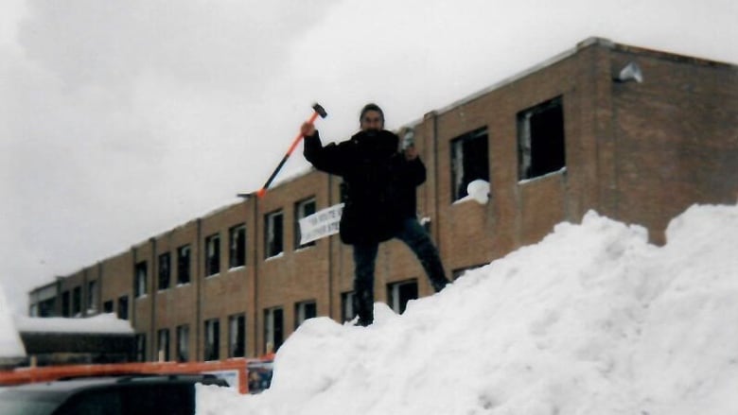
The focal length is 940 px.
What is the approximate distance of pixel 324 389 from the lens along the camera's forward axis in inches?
249

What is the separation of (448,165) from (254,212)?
11.2 meters

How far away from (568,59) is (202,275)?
20.7m

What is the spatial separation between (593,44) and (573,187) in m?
2.82

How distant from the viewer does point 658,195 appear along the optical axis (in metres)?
18.8

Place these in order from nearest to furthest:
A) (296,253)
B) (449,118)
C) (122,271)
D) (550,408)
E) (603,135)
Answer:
(550,408) → (603,135) → (449,118) → (296,253) → (122,271)

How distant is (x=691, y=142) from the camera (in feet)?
63.5

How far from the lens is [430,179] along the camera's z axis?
2273 cm

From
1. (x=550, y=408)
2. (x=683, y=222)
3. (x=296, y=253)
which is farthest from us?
(x=296, y=253)

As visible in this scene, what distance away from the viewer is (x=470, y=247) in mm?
21234

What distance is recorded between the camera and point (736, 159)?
781 inches

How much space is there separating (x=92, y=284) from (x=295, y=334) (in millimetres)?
45281

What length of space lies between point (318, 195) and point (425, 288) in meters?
6.34

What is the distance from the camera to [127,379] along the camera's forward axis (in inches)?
279

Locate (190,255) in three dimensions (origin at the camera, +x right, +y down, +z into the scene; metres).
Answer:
(-7.06, 1.91, 37.31)

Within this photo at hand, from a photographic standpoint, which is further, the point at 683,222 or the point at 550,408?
the point at 683,222

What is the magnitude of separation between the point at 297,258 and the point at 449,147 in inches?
332

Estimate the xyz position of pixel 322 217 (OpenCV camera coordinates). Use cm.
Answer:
(-121, 27, 2442)

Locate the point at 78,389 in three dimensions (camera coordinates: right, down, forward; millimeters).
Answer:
(-2102, 1312, 6812)

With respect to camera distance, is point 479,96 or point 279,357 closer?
point 279,357

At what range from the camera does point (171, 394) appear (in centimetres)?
696

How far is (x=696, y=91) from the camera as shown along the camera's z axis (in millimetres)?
19578

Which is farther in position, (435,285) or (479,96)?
(479,96)
